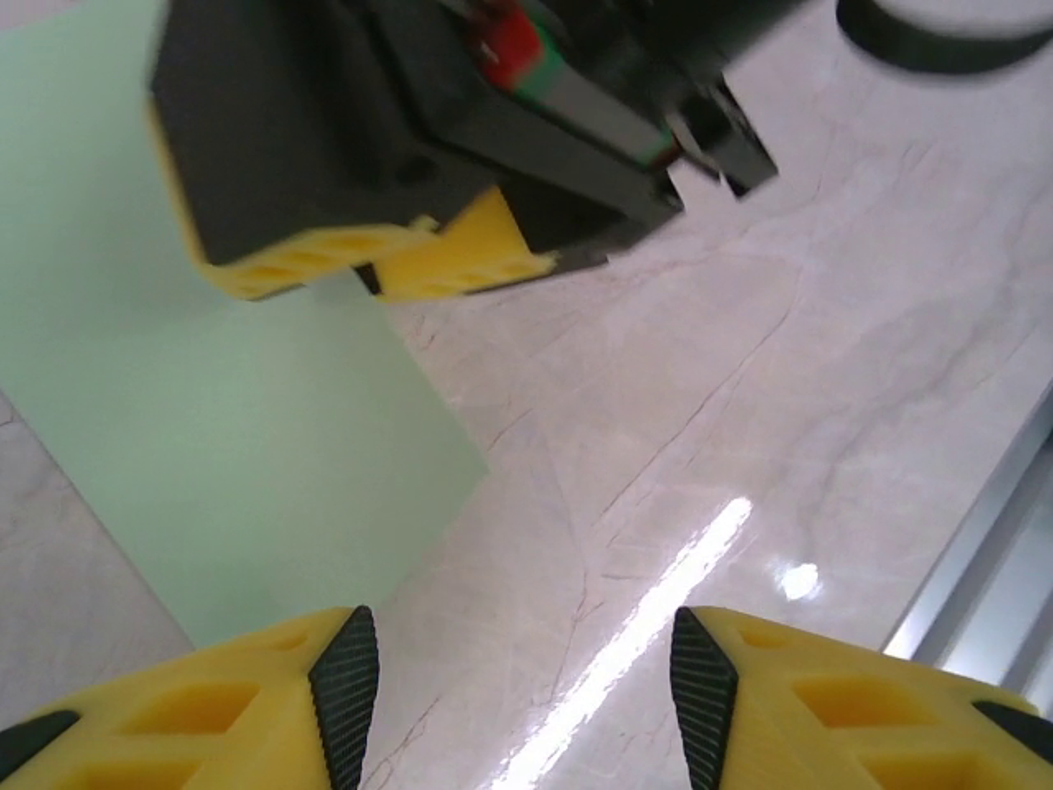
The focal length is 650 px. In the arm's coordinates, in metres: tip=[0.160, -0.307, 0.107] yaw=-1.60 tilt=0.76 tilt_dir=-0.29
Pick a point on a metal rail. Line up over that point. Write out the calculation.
Metal rail: pixel (1004, 543)
Where the gripper would land: (442, 612)
Error right in the image ~ 0.195 m
Error up in the image ~ 0.019 m
Image right, in the arm's axes = (cos(yaw), sin(yaw)) = (cos(-1.60), sin(-1.60)) = (-0.029, -1.000)
Image up, in the arm's axes = (-sin(yaw), cos(yaw)) = (1.000, -0.029)
Move = error right * image right + error up * image up = 0.195 * (-0.029, -1.000) + 0.019 * (1.000, -0.029) = (0.013, -0.196) m
Goal = tip + move = (0.160, -0.307) + (0.013, -0.196) = (0.173, -0.503) m
Length of the move = sqrt(0.013**2 + (-0.196)**2) = 0.196 m
Lined up to begin with (within 0.02 m)? 0.196 >= 0.02, so no
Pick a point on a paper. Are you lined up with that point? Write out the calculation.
Paper: pixel (214, 445)
Where the gripper would land: (442, 612)
Error right in the image ~ -0.063 m
Error up in the image ~ 0.044 m
Image right, in the arm's axes = (cos(yaw), sin(yaw)) = (cos(-1.60), sin(-1.60)) = (-0.029, -1.000)
Image up, in the arm's axes = (-sin(yaw), cos(yaw)) = (1.000, -0.029)
Move = error right * image right + error up * image up = -0.063 * (-0.029, -1.000) + 0.044 * (1.000, -0.029) = (0.046, 0.062) m
Goal = tip + move = (0.160, -0.307) + (0.046, 0.062) = (0.206, -0.245) m
Length of the move = sqrt(0.046**2 + 0.062**2) = 0.077 m
Lined up (within 0.02 m)? 0.077 >= 0.02, so no
